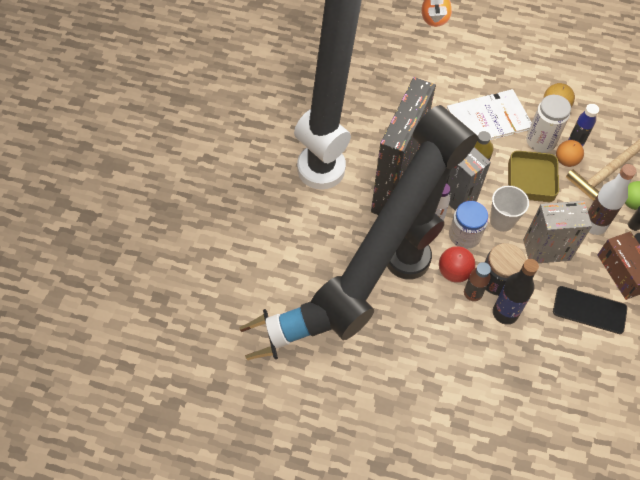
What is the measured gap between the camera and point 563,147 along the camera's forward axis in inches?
76.35

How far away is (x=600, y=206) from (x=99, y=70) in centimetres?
132.3

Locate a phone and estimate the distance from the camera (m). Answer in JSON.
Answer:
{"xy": [590, 310], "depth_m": 1.776}

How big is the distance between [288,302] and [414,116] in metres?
0.499

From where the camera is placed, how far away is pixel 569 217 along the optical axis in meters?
1.715

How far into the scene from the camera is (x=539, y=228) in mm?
1751

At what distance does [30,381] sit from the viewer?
1.683 meters

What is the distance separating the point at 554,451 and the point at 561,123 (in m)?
0.769

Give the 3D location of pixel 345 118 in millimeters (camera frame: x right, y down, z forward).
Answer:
(66, -315, 2041)

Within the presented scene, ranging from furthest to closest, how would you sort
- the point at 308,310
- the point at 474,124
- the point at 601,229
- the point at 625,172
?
the point at 474,124 → the point at 601,229 → the point at 625,172 → the point at 308,310

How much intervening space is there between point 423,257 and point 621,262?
17.34 inches

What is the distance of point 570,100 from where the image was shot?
2.006 metres

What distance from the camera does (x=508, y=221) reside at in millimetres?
1823

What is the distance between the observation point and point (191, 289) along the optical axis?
70.68 inches

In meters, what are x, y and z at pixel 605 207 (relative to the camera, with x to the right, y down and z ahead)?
(0.647, -0.074, 1.784)

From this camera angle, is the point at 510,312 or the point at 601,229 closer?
the point at 510,312

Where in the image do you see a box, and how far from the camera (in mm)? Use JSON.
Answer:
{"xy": [400, 141], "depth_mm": 1660}

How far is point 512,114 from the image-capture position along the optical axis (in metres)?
2.041

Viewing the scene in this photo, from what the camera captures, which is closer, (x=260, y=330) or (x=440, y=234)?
(x=260, y=330)
